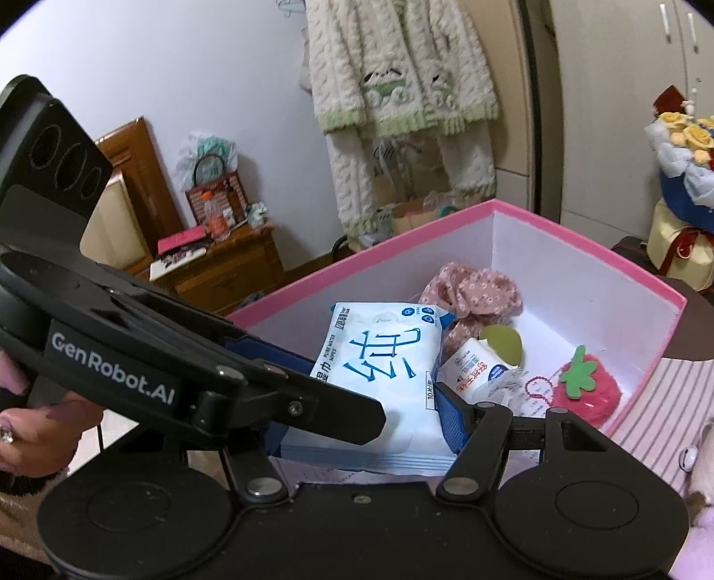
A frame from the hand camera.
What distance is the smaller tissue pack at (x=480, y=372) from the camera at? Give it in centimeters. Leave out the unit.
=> 22.4
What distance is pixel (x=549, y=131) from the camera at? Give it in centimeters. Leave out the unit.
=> 75.0
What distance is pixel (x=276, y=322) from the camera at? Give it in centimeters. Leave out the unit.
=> 24.2
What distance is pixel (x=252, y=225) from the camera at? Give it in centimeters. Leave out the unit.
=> 108.3
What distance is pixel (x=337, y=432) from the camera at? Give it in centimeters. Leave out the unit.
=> 10.7
